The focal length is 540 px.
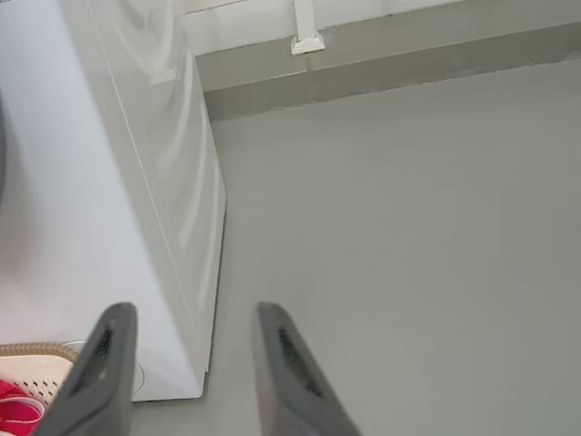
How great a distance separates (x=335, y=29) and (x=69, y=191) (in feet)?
3.837

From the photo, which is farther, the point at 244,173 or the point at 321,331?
the point at 244,173

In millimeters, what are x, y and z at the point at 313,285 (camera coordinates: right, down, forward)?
(30, 97, 786)

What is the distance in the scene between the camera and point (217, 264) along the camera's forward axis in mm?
815

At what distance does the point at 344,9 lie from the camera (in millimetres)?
1469

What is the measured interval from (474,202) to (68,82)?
686mm

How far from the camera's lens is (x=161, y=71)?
620mm

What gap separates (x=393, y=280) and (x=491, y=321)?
0.134 metres

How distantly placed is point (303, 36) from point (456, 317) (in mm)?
868

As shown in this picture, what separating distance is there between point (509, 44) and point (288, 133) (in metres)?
0.484

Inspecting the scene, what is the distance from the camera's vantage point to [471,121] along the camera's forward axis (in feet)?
3.706

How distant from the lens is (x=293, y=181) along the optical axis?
1.041 metres

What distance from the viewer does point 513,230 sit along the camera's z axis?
0.834m

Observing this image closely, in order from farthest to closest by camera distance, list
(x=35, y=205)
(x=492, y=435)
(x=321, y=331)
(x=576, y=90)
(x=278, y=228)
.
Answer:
(x=576, y=90) → (x=278, y=228) → (x=321, y=331) → (x=492, y=435) → (x=35, y=205)

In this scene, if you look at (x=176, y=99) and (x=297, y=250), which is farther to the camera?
(x=297, y=250)

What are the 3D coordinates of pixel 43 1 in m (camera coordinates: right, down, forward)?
(-0.168, -0.149, 0.356)

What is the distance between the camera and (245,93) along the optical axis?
4.215ft

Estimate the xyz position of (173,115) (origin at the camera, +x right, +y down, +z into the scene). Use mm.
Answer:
(-144, -126, 659)

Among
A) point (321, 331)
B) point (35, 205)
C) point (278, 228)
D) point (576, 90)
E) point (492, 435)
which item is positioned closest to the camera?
point (35, 205)

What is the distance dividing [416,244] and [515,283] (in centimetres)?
14.4

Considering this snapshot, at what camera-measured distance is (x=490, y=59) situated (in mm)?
1271

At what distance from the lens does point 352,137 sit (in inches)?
45.08
